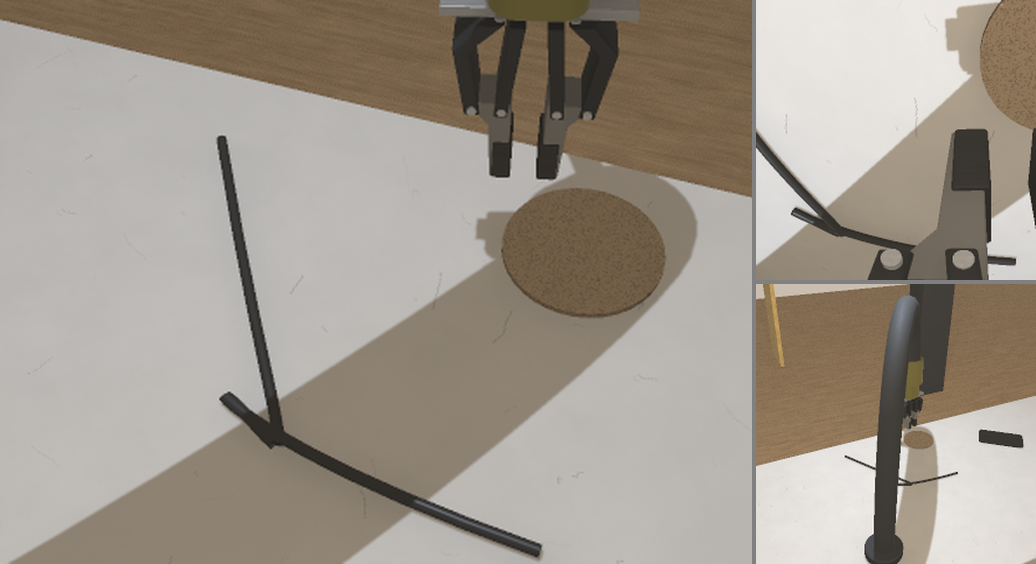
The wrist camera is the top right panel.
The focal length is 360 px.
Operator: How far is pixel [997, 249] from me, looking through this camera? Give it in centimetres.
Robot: 27.5 cm.
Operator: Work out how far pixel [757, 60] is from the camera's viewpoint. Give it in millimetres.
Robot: 192 mm.
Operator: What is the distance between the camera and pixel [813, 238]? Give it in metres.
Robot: 0.301 m.
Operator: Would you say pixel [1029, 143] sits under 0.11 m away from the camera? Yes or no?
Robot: No.
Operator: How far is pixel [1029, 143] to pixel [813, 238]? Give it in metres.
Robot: 0.201 m.
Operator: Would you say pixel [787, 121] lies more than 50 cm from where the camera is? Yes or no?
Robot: No.
